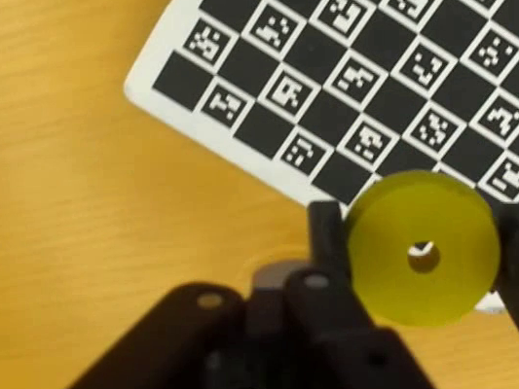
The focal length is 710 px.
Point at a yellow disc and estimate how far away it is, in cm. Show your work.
Location: (425, 210)
Opposite edges: (416, 171), (430, 326)
Size in pixels = sqrt((430 - 416)**2 + (326 - 171)**2) = 156 px
Real size ~ 3.7 cm
Distance = focal length * real size / size in pixels = 710 * 3.7 / 156 = 16.8 cm
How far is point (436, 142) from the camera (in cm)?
30.3
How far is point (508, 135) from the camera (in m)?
0.300
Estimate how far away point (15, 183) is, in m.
0.347
